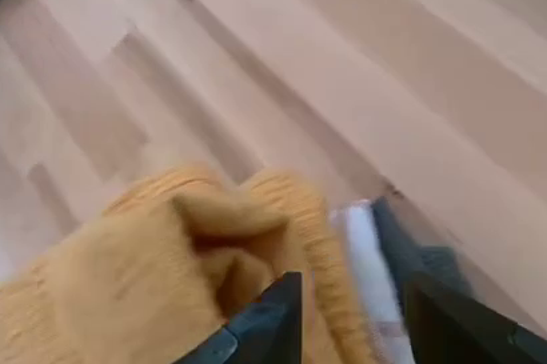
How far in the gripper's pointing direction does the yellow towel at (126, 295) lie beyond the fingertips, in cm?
5.1
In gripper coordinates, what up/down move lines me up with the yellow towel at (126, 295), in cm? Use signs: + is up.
-2.9
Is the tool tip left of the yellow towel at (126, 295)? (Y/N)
N
